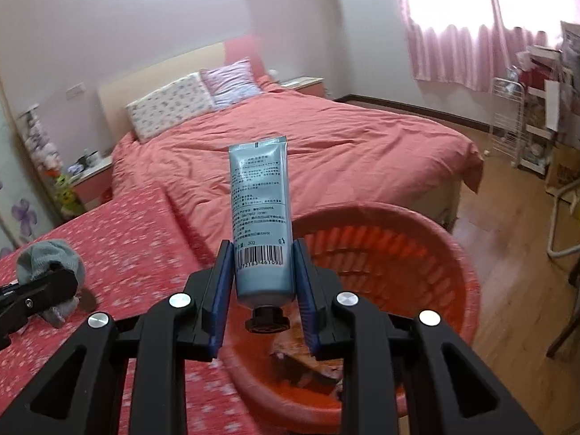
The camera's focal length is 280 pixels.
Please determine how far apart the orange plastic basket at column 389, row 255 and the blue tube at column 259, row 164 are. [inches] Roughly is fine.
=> 11
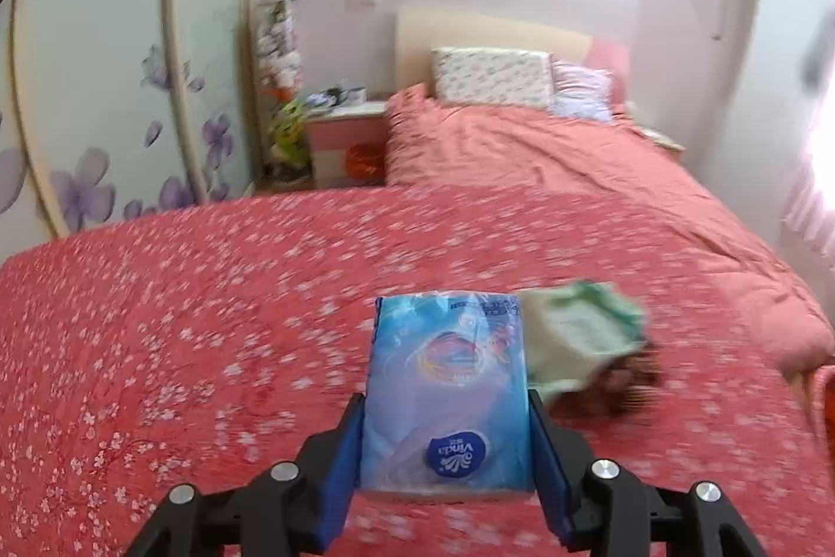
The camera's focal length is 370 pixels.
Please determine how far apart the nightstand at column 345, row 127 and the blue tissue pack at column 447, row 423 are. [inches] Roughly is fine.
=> 75
